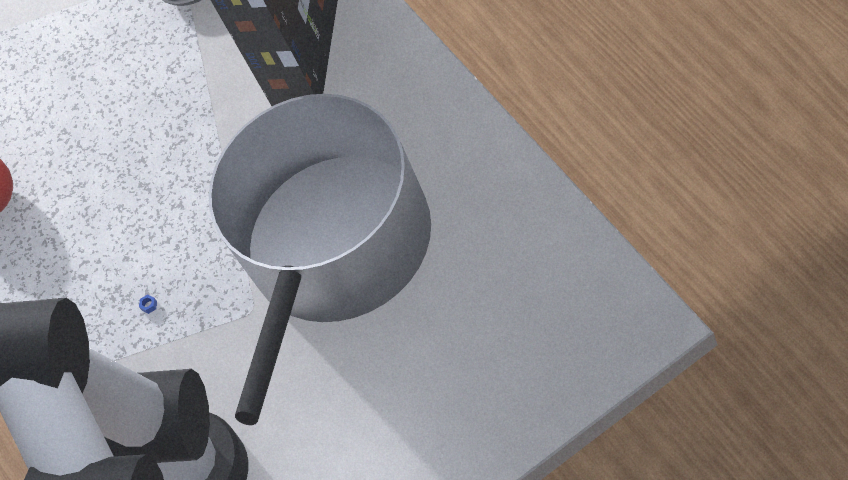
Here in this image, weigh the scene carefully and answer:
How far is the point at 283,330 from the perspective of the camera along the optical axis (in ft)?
6.994

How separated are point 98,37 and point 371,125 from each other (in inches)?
16.25

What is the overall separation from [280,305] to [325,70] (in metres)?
0.365

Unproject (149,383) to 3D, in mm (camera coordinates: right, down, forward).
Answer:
(-247, 129, 2044)

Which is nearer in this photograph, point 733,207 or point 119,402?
point 119,402

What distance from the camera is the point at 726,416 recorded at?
2.849m

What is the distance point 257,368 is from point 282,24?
1.263 feet

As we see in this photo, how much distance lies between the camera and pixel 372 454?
217.7 cm

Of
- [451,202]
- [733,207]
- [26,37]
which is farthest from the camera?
[733,207]

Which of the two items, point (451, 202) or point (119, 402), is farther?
point (451, 202)

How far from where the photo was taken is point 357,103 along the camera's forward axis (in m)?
2.245

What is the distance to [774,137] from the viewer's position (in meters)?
3.031

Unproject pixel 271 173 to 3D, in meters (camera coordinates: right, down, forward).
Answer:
(-0.157, -0.068, 2.332)

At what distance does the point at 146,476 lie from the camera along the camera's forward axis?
5.833ft

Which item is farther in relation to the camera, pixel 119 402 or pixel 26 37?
pixel 26 37

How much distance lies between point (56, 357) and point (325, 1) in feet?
2.410

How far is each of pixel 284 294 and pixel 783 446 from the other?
2.956ft

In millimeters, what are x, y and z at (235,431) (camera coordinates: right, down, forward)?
(-185, 188, 2228)

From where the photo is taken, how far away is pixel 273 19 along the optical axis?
225.9 centimetres

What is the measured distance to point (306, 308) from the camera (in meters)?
2.242

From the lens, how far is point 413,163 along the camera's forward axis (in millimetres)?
2331

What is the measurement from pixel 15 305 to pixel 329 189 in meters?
0.576

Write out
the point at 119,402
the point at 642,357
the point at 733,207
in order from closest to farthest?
the point at 119,402 < the point at 642,357 < the point at 733,207
